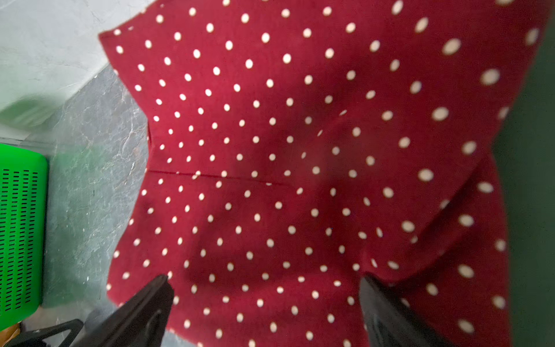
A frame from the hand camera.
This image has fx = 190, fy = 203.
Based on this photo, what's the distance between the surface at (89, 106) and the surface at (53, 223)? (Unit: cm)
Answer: 23.7 centimetres
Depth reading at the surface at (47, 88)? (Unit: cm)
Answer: 37.2 centimetres
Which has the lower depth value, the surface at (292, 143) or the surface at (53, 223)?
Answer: the surface at (292, 143)
